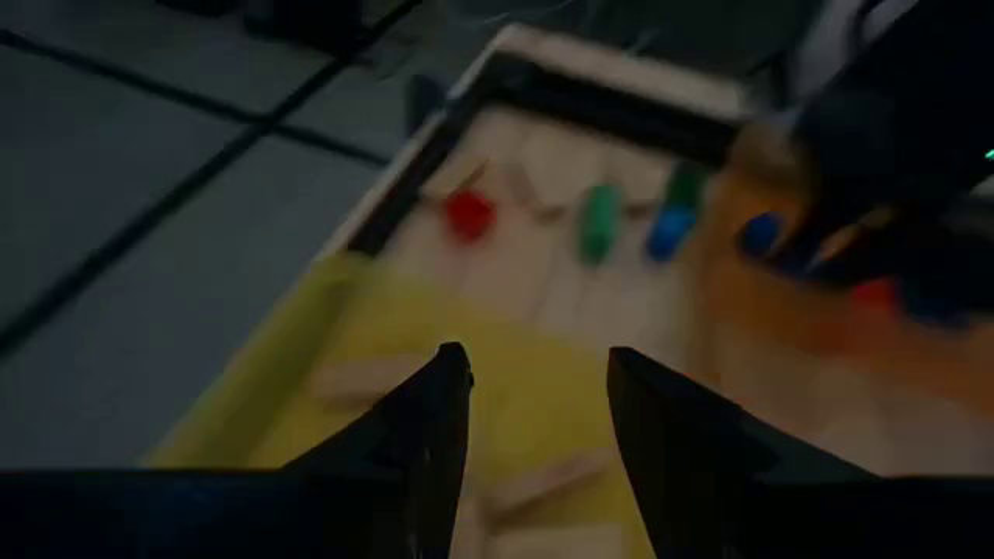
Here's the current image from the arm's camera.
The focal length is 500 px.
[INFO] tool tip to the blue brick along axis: 30.0 centimetres
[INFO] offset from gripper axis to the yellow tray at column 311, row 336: 13.0 centimetres left / 8.3 centimetres down
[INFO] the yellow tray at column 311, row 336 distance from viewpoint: 31.5 centimetres
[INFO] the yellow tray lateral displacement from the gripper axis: 13.0 centimetres left
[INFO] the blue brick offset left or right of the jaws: 12.6 centimetres right
